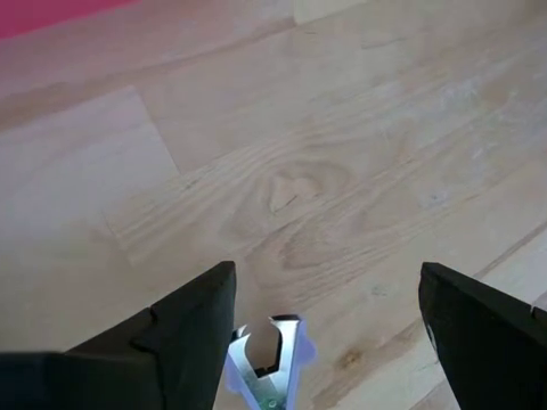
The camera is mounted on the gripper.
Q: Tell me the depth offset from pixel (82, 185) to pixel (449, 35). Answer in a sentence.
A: The gap is 2.6 inches.
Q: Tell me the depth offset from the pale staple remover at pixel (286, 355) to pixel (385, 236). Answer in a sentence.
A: The gap is 1.5 inches.
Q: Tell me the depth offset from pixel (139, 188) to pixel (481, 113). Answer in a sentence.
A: The gap is 2.7 inches.
